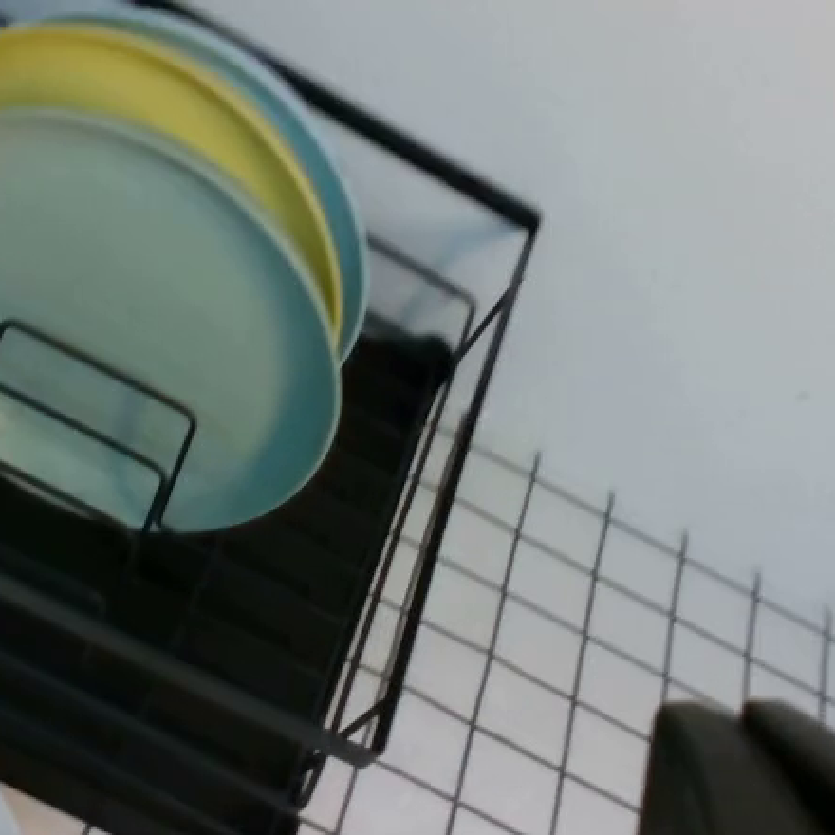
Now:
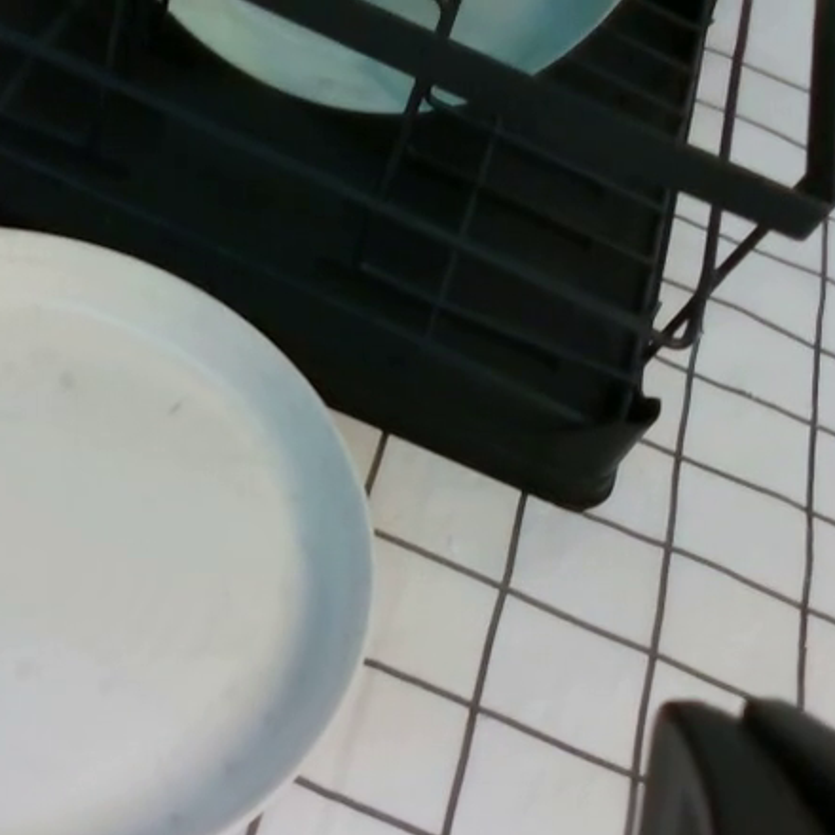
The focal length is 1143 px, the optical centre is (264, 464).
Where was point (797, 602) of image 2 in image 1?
out of view
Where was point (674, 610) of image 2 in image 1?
out of view
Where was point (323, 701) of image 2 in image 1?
out of view
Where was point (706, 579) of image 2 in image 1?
out of view
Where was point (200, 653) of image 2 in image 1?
out of view
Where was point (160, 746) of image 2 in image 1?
out of view
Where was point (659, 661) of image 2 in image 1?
out of view
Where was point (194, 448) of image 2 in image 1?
out of view
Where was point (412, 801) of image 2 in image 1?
out of view
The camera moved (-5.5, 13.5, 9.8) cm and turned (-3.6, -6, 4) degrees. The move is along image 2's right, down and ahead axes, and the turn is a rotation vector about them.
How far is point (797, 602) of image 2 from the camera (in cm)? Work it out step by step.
Same point in image 1: out of view, so can't triangulate
Estimated depth ≈ 40.6 cm
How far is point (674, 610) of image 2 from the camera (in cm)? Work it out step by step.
Same point in image 1: out of view, so can't triangulate
Estimated depth ≈ 39.0 cm
